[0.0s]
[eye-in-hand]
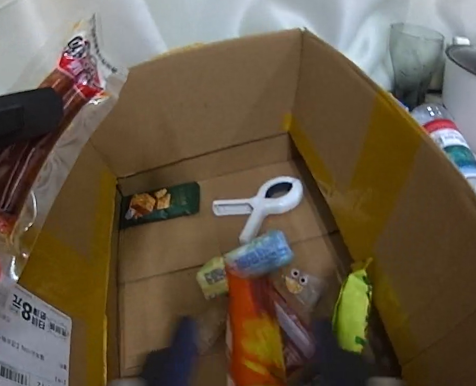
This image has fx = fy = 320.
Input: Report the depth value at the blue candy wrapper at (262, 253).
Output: As far as I can tell, the blue candy wrapper at (262, 253) is 24.9 cm from the camera.
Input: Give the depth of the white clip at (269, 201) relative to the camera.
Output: The photo places the white clip at (269, 201) at a depth of 32.5 cm.
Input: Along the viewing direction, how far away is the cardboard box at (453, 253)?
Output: As far as I can tell, the cardboard box at (453, 253) is 12.5 cm from the camera.
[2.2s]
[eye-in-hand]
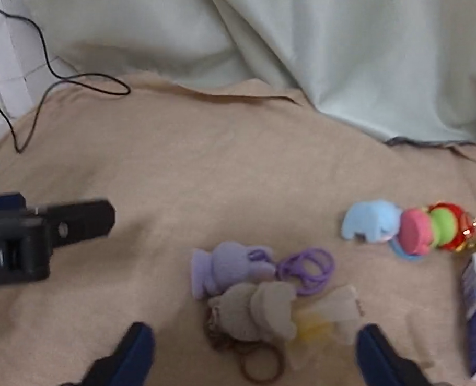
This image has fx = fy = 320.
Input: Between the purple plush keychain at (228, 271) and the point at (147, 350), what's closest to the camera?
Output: The purple plush keychain at (228, 271) and the point at (147, 350) differ in depth, and the closer of them is the point at (147, 350).
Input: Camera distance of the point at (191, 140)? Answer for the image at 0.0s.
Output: From where the picture was taken, the point at (191, 140) is about 34.4 cm away.
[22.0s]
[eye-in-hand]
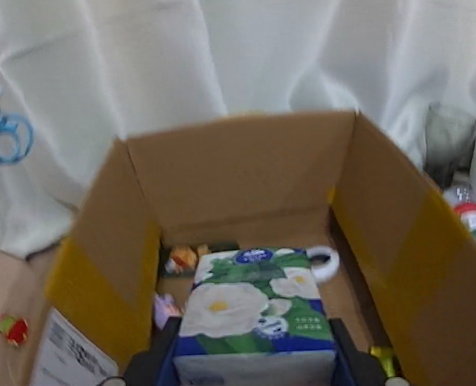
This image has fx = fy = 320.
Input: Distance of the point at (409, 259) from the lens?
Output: The point at (409, 259) lies at roughly 21.2 cm from the camera.
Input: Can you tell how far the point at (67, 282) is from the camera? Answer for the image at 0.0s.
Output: The distance between the lens and the point at (67, 282) is 21.2 cm.
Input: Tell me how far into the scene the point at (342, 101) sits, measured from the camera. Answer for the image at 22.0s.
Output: In camera coordinates, the point at (342, 101) has a depth of 40.3 cm.
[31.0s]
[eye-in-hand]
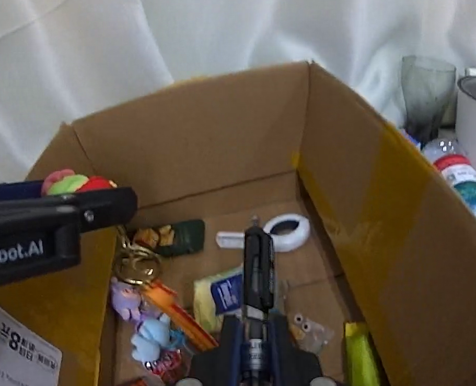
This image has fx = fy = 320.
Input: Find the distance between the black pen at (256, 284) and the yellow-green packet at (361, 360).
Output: Measured in 3D, the distance from the black pen at (256, 284) to the yellow-green packet at (361, 360) is 12.4 cm.
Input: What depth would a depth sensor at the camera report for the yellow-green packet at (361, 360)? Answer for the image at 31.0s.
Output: The yellow-green packet at (361, 360) lies at roughly 19.0 cm from the camera.
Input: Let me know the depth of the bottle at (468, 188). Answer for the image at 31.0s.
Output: The bottle at (468, 188) is at a depth of 26.0 cm.
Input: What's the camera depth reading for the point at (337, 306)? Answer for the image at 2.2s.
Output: The point at (337, 306) has a depth from the camera of 16.1 cm.
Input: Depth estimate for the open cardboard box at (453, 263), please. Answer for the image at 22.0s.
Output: The distance from the camera to the open cardboard box at (453, 263) comes out to 16.3 cm.
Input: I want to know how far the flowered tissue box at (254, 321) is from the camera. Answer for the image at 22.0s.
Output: Relative to the camera, the flowered tissue box at (254, 321) sits at a depth of 10.3 cm.
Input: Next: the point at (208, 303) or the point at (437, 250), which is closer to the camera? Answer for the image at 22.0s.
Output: The point at (208, 303) and the point at (437, 250) differ in depth, and the closer of them is the point at (208, 303).
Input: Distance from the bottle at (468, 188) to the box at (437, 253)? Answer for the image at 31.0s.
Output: The straight-line distance between the box at (437, 253) and the bottle at (468, 188) is 19.6 cm.
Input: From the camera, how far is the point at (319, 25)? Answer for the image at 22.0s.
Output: The point at (319, 25) sits 34.7 cm from the camera.
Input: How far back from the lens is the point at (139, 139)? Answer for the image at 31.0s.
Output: Relative to the camera, the point at (139, 139) sits at a depth of 30.5 cm.
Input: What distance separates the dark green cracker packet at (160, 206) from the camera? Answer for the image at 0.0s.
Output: The camera is separated from the dark green cracker packet at (160, 206) by 35.1 cm.
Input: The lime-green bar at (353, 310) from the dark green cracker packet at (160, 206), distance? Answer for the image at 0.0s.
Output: Measured point to point, the lime-green bar at (353, 310) and the dark green cracker packet at (160, 206) are 23.7 cm apart.
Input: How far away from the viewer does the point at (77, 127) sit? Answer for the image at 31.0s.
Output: The distance from the camera to the point at (77, 127) is 28.7 cm.
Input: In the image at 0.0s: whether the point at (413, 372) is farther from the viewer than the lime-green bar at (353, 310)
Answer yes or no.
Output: no
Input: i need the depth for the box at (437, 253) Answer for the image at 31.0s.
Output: Looking through the camera, the box at (437, 253) is about 12.5 cm away.
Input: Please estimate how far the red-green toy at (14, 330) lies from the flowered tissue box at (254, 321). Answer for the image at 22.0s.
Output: A string stretched from the red-green toy at (14, 330) to the flowered tissue box at (254, 321) would measure 36.6 cm.
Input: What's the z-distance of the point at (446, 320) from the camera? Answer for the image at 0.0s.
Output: From the lens, the point at (446, 320) is about 12.7 cm away.
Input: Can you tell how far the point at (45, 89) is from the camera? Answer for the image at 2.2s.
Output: The point at (45, 89) sits 43.7 cm from the camera.
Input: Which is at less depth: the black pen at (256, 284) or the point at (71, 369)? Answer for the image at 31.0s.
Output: Of the black pen at (256, 284) and the point at (71, 369), the lower depth value goes to the black pen at (256, 284).
